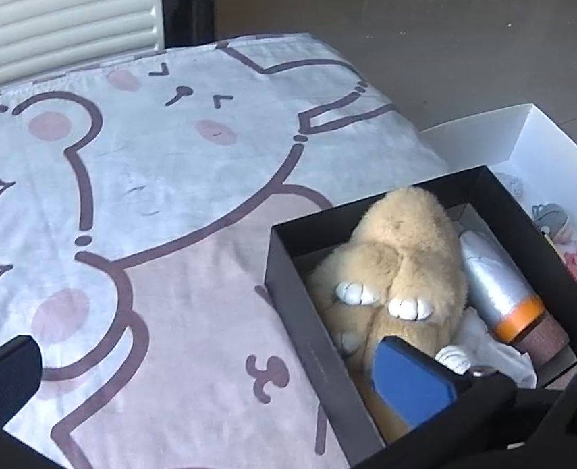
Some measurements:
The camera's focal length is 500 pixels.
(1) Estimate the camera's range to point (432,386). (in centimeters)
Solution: That's 11.0 cm.
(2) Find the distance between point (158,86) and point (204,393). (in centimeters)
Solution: Just about 35.0 cm.
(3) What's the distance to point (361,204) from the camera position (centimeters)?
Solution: Point (361,204) sits about 35.9 cm away.
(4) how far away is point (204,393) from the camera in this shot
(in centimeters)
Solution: Maybe 32.5 cm.
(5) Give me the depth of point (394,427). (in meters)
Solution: Roughly 0.299 m from the viewpoint.
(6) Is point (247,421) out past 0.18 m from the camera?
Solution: yep
